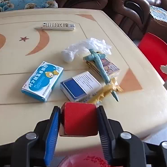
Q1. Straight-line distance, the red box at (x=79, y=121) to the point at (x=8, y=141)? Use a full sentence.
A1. As the crow flies, the red box at (x=79, y=121) to the point at (x=8, y=141) is 8.2 in.

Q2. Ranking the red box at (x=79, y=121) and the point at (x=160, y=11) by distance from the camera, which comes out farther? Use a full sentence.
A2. Of the red box at (x=79, y=121) and the point at (x=160, y=11), the one farther from the camera is the point at (x=160, y=11).

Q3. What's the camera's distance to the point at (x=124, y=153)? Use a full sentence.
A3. The point at (x=124, y=153) has a depth from the camera of 2.7 in.

